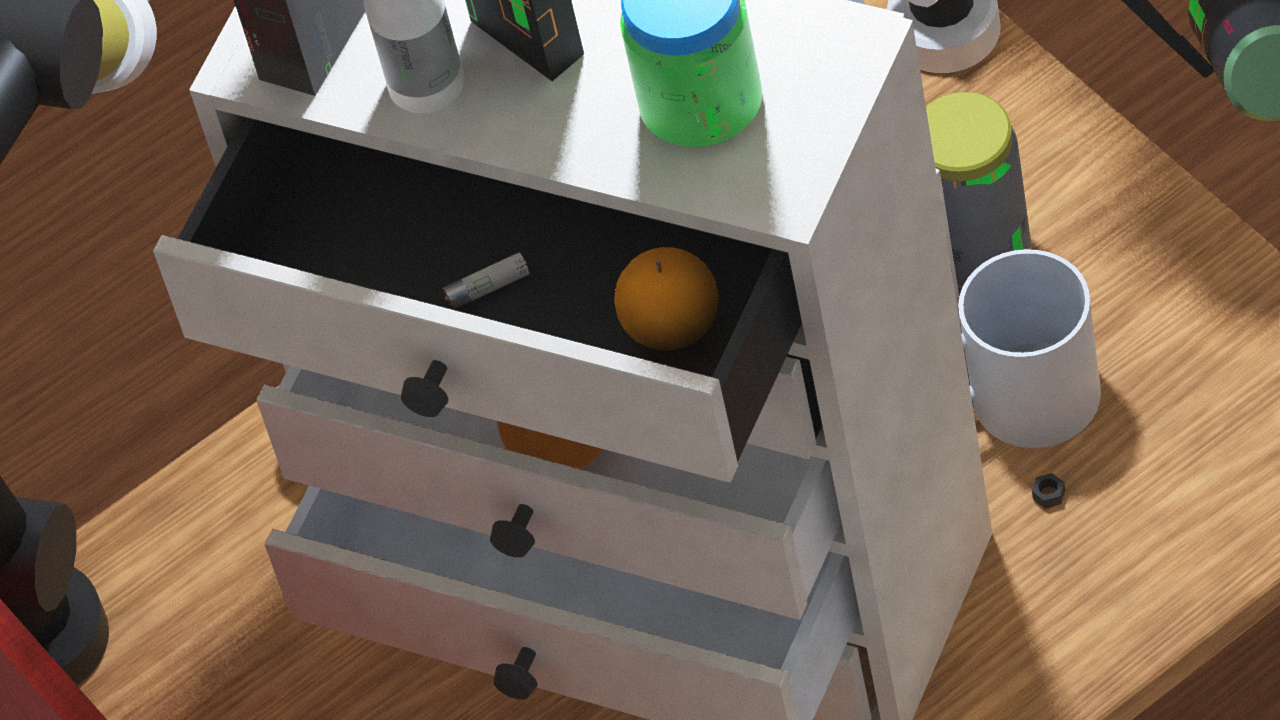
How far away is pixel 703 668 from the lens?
317.5 cm

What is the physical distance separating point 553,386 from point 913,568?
16.32 inches

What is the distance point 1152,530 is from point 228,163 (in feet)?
2.362

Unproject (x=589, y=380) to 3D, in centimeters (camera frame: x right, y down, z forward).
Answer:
(-2.8, 1.1, 293.7)

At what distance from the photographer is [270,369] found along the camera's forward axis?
181.46 inches

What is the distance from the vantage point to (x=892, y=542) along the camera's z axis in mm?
3231

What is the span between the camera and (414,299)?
307.3cm

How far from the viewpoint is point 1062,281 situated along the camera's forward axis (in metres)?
3.452

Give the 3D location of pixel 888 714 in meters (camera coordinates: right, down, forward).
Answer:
(0.158, 0.226, 3.345)

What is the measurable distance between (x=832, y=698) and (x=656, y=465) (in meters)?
0.209

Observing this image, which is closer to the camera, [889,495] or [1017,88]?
[889,495]

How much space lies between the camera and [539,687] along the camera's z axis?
3282 millimetres

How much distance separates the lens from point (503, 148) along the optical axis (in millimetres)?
2998

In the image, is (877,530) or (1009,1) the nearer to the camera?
(877,530)

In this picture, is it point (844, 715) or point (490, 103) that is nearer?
point (490, 103)

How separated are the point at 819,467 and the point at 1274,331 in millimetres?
495

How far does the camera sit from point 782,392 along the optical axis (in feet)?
9.998
